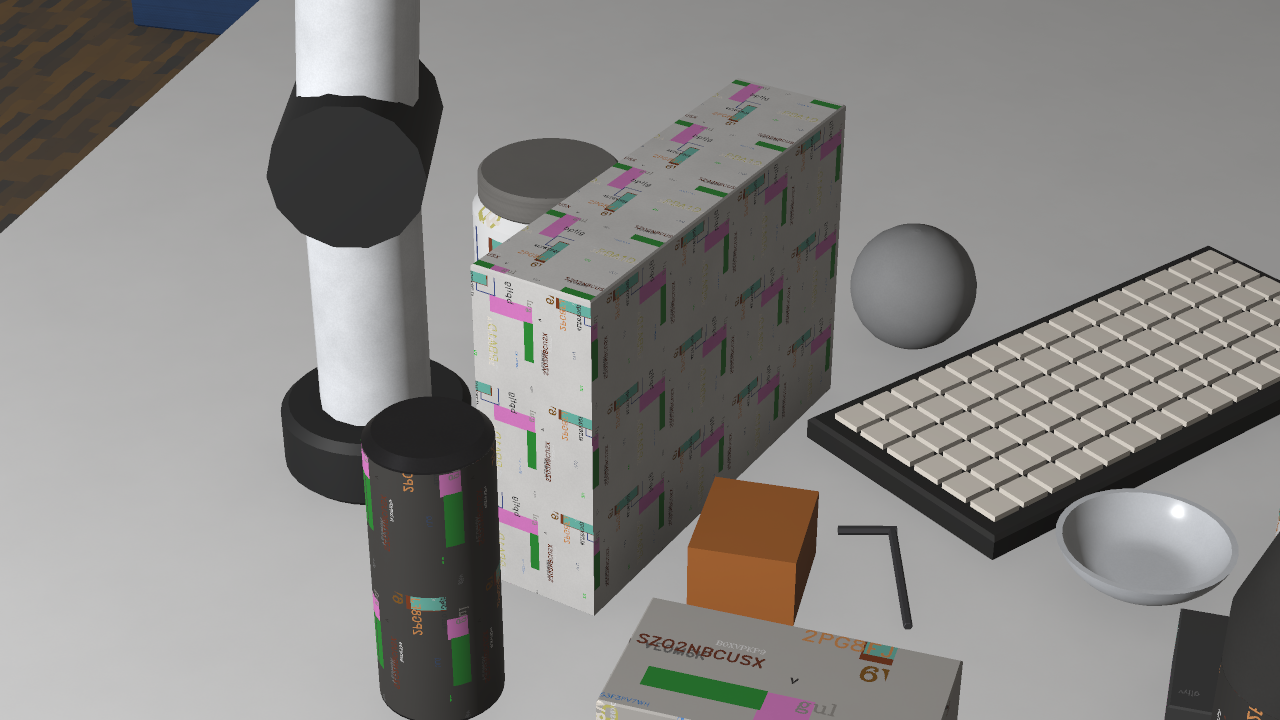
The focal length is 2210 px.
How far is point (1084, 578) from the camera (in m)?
0.98
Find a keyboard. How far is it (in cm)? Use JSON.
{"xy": [1072, 402], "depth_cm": 110.7}
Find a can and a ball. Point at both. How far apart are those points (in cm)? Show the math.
Can: pixel (435, 557), depth ≈ 87.3 cm
Ball: pixel (913, 286), depth ≈ 114.1 cm
Offset across the image ≈ 25.0 cm
Depth offset = 114.1 - 87.3 = 26.8 cm
Total distance = sqrt(offset across the image^2 + depth offset^2) = sqrt(25.0^2 + 26.8^2) = 36.7 cm
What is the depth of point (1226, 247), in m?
1.28
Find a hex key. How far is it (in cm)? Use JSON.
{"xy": [895, 559], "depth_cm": 101.6}
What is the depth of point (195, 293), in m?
1.23
